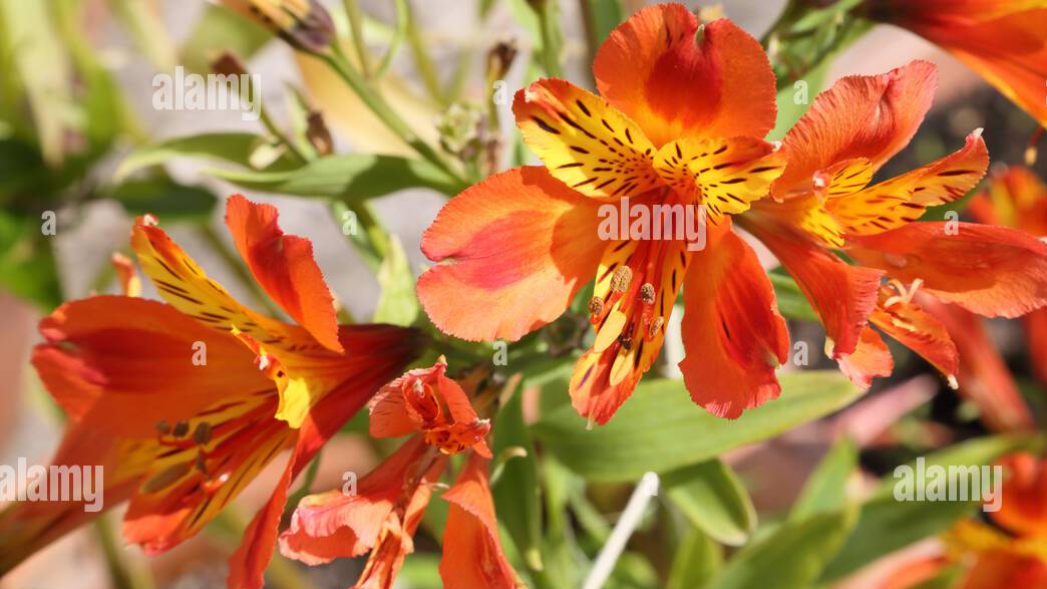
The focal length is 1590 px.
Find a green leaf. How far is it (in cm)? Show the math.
Location: (683, 425)
Edge pixels: (551, 452), (858, 394)
Span in the image = √((858 - 551)² + (452 - 394)²) = 312 px
Physical span ≈ 5.3 cm
Distance = focal length · physical span / span in the image = 1590 · 5.3 / 312 = 27.0 cm
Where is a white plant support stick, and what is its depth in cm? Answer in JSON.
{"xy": [604, 565], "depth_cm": 28.4}
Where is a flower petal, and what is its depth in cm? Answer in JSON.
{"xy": [966, 265], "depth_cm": 22.4}
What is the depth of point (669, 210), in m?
0.228
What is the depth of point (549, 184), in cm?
22.3
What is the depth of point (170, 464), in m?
0.240
